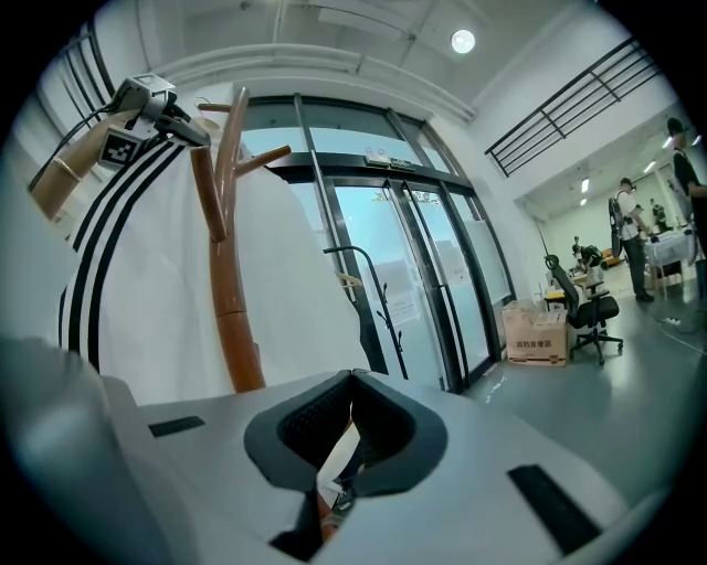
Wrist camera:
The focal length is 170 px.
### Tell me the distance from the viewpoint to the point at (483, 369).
1.55 meters.

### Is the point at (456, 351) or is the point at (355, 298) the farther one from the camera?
The point at (456, 351).

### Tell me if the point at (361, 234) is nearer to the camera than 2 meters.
Yes.

